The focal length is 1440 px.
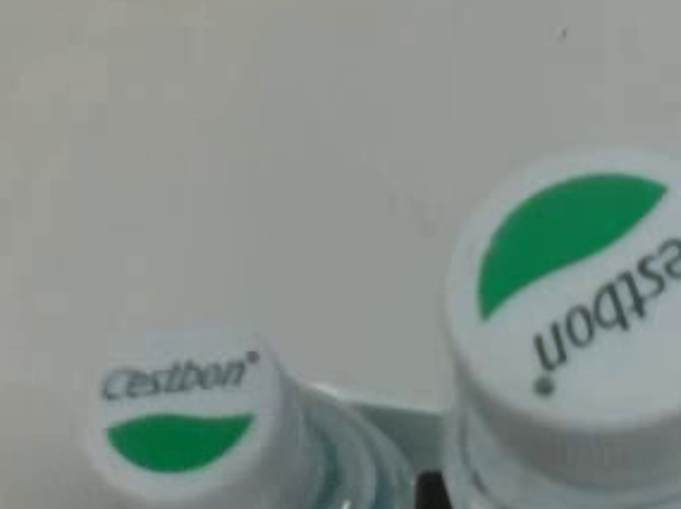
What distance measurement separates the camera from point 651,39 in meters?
0.462

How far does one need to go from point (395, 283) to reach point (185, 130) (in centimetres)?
9.3

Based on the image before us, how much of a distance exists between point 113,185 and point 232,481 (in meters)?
0.281

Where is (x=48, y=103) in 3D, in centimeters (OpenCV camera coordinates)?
(-9.7, -5.0, 49.6)

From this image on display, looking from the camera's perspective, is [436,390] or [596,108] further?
[596,108]

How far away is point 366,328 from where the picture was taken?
43.2cm

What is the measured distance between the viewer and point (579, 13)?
47.2 cm

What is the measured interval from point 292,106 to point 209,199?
1.65 inches

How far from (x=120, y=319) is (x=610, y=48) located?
0.176 metres

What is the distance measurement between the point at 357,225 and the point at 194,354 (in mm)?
239

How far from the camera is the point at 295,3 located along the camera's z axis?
0.496 m

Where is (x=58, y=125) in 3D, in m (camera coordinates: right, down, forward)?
(-0.093, -0.042, 0.491)

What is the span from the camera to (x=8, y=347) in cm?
45.3

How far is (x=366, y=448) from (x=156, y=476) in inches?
1.98

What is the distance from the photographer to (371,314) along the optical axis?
1.425 feet

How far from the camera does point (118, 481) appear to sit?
20.8 cm

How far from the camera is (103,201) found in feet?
1.550

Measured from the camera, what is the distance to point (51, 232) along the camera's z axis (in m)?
0.471

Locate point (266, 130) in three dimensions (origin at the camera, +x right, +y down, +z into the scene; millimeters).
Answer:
(-24, -40, 474)
